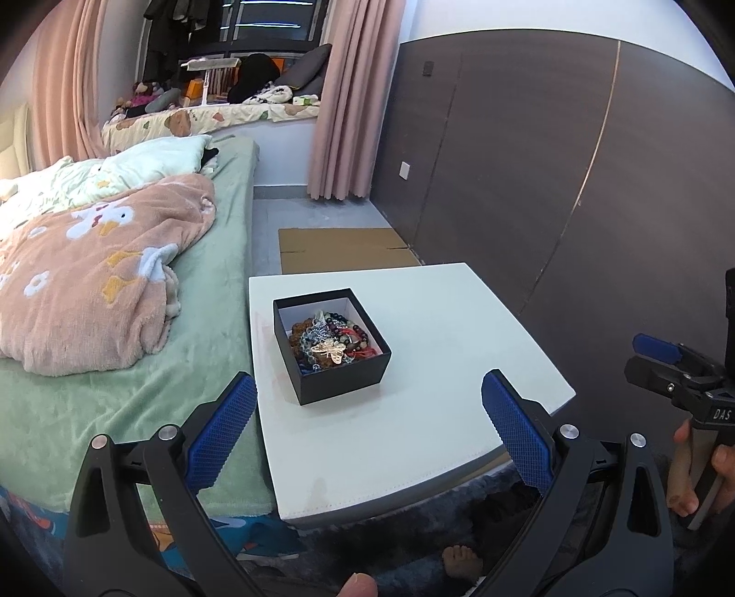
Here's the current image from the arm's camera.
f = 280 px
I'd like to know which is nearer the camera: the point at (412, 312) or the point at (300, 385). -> point at (300, 385)
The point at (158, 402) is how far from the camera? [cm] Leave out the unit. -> 24.5
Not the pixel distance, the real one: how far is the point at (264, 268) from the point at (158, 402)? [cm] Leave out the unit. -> 101.1
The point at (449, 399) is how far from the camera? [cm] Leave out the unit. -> 33.3
